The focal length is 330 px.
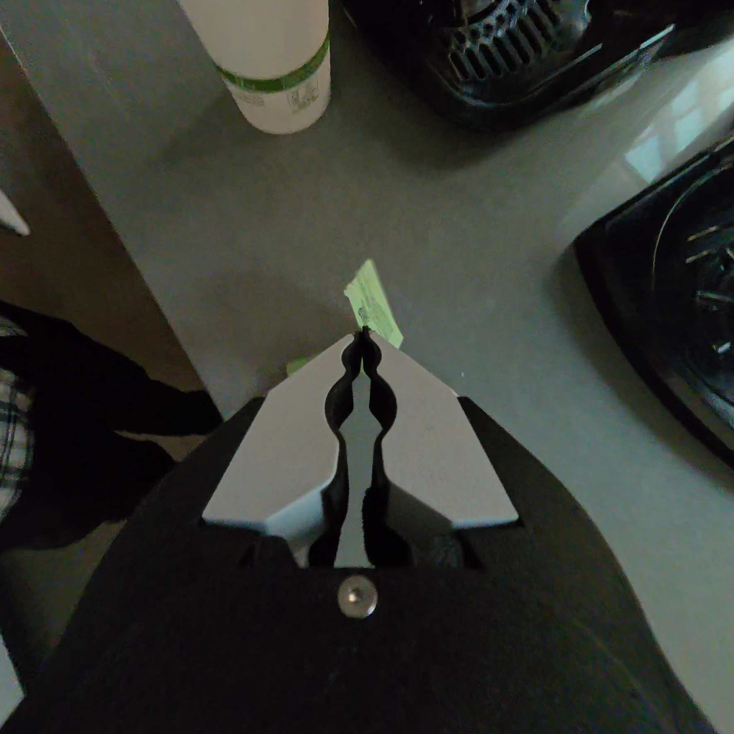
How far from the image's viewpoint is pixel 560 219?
20.3 centimetres

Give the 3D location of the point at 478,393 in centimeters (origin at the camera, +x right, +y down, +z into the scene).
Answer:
(6.3, 1.5, 18.9)

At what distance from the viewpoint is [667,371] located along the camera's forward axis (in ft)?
0.567

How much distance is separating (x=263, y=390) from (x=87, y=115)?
0.227m

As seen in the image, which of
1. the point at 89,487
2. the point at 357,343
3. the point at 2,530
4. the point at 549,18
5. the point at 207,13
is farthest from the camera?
the point at 89,487

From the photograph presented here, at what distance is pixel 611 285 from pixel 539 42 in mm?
151

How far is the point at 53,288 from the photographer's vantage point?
1.353m

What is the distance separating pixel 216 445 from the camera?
0.079 meters

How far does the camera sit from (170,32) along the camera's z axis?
23.0cm

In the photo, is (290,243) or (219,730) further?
(290,243)

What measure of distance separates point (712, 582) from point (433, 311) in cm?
19.7

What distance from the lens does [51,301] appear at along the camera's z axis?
1.345 m

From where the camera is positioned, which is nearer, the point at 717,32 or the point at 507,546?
the point at 507,546

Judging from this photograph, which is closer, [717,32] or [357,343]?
[357,343]

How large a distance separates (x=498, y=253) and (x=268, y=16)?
0.528ft

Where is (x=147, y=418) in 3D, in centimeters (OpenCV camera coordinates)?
(-51.9, 12.2, 77.9)

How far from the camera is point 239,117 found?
0.219 m

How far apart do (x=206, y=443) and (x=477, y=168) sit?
0.221 metres

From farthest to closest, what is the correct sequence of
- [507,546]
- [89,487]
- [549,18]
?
[89,487] > [549,18] > [507,546]

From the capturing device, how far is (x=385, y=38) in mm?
201

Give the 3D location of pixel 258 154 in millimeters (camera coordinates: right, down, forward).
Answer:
(-70, -138, 215)

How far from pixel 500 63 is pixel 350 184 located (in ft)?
0.358

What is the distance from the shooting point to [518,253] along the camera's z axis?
200mm
